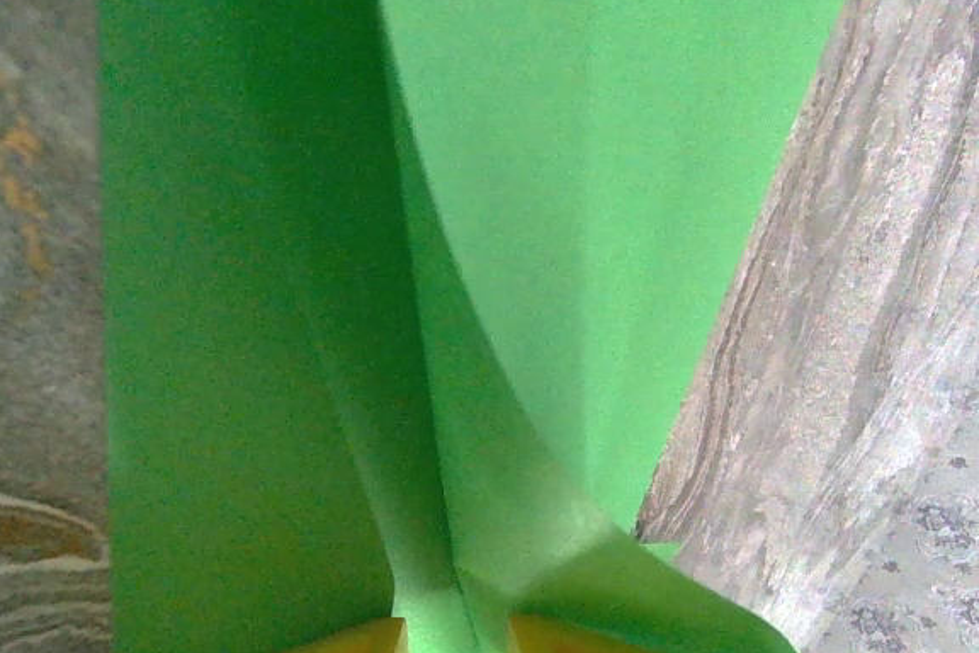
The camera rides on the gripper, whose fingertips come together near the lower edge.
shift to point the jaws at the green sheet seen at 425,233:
left: 0.1 in and up: 2.3 in
